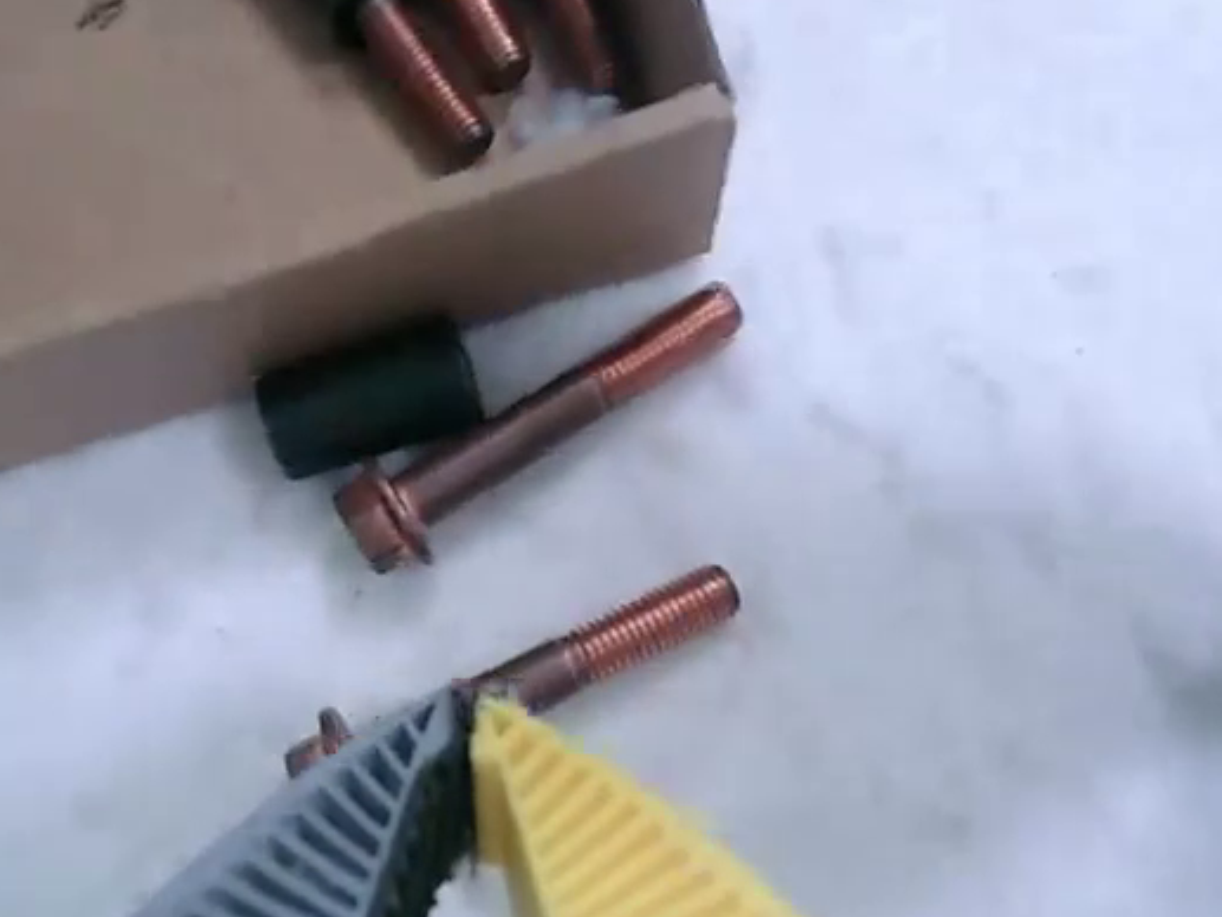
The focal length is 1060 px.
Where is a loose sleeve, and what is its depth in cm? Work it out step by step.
Pixel: (367, 398)
Edges: (266, 430), (472, 366)
Apparent size = sqrt((472 - 266)^2 + (430 - 366)^2) = 216 px
True size: about 4.2 cm
Distance from the camera = focal length * true size / apparent size = 1060 * 4.2 / 216 = 20.6 cm
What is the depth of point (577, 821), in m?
0.110
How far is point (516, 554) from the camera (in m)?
0.220
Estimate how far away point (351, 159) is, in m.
0.229
